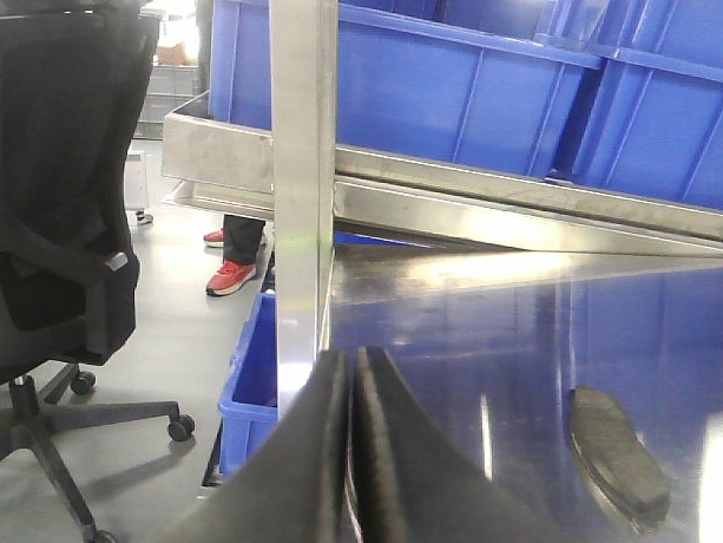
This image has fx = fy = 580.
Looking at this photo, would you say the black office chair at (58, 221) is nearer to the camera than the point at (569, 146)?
no

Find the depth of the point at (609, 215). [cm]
68.9

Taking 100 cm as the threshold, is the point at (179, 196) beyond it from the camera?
no

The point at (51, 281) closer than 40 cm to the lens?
no

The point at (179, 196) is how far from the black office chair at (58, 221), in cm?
47.8

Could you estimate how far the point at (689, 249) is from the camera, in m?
0.671

